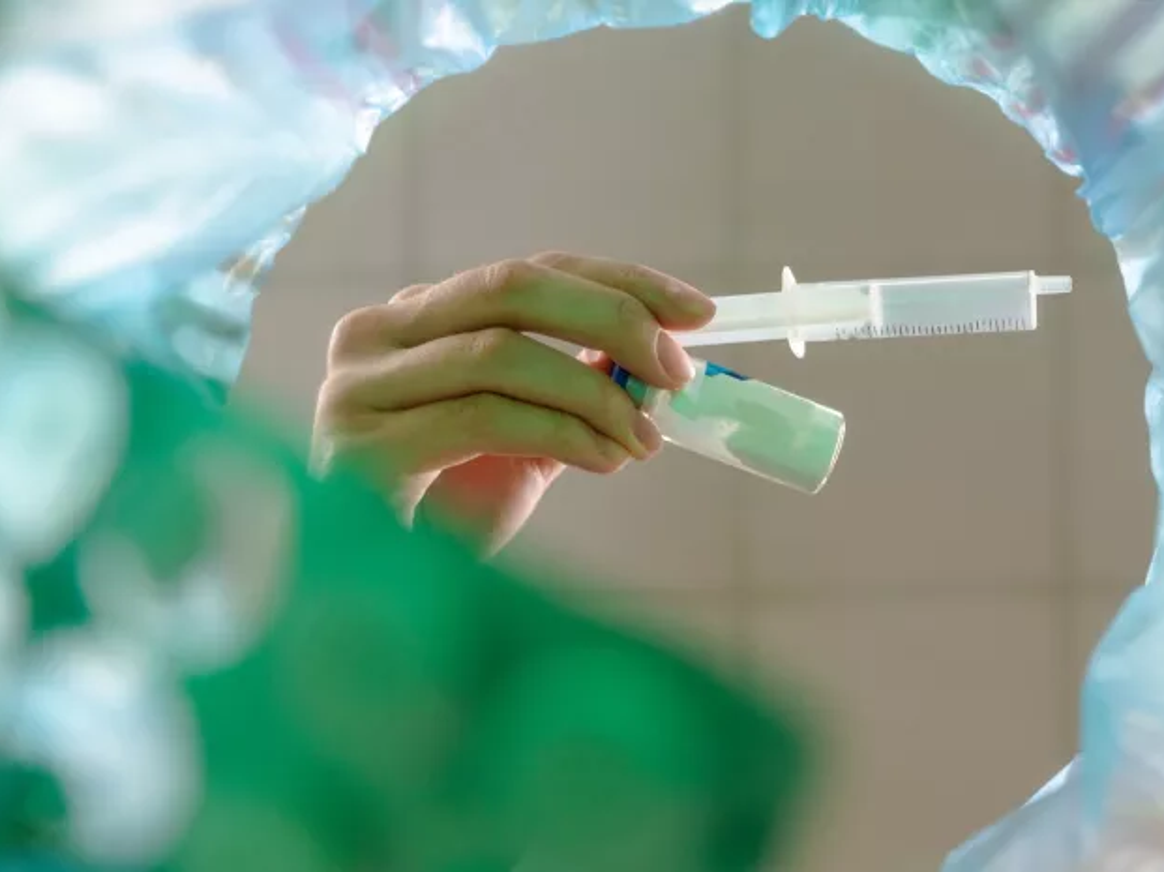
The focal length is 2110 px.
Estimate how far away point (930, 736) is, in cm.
82.5
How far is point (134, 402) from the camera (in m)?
0.325
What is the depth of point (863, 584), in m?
0.821
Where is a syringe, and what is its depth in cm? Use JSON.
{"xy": [878, 310], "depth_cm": 55.2}
